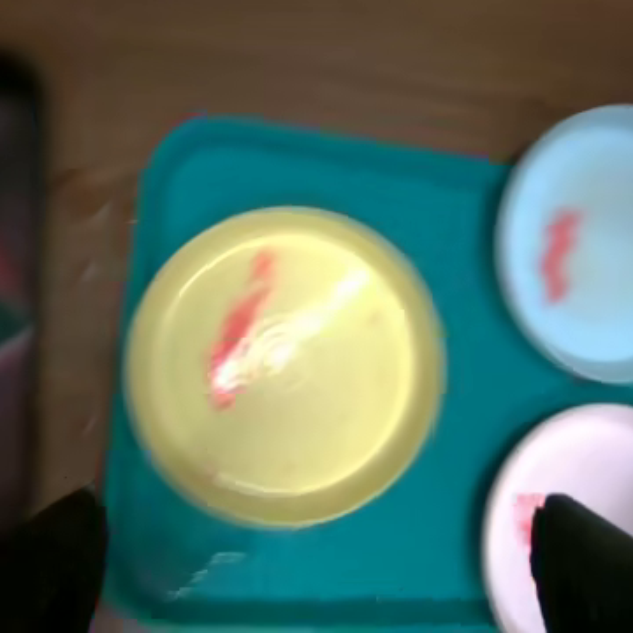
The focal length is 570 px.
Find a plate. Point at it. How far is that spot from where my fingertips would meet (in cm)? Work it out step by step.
Where the fingertips would meet: pixel (316, 520), depth ~ 9.5 cm
Plate: pixel (287, 354), depth ~ 35.7 cm
Forward = object depth - fingertip depth = 35.7 - 9.5 = 26.2 cm
Right of the fingertips ~ -2.1 cm
Down from the fingertips ~ -1.1 cm
Straight-line distance = sqrt(forward**2 + right**2 + down**2) = sqrt(26.2**2 + (-2.1)**2 + (-1.1)**2) = 26.3 cm
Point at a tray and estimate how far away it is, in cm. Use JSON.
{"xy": [377, 570], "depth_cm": 36.1}
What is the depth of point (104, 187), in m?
0.345
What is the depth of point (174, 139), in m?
0.340
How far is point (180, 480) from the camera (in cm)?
32.5
